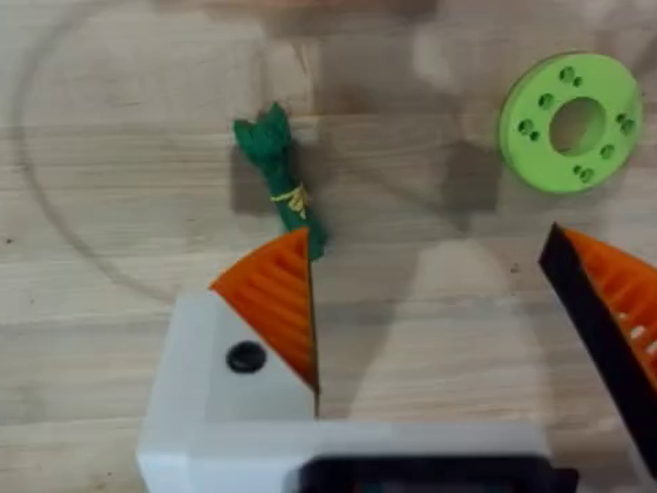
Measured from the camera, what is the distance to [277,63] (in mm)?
317

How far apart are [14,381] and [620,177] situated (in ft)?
1.543

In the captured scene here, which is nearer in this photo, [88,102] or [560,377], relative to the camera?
[88,102]

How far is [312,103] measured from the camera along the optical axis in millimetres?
327

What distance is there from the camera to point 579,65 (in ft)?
1.054

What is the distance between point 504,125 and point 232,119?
17.9cm

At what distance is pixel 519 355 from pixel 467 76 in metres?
0.219

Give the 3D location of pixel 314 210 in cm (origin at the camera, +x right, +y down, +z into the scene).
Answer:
(-1.0, -2.5, 34.9)

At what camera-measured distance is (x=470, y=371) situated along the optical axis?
0.403 m

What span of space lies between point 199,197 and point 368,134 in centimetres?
12.3

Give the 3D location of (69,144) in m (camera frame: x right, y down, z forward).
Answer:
(-0.168, -0.066, 0.317)

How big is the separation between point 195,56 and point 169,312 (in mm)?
178

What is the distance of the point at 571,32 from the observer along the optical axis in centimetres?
33.1

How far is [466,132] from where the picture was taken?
0.344m

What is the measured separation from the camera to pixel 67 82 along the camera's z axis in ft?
1.003

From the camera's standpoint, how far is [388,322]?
15.05 inches

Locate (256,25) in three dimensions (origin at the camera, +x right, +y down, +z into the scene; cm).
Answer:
(-4.5, -13.7, 30.9)

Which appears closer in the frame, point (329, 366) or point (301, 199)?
point (301, 199)

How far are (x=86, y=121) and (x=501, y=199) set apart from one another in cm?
28.6

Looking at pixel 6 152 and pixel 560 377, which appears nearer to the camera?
pixel 6 152

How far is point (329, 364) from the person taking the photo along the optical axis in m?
0.388
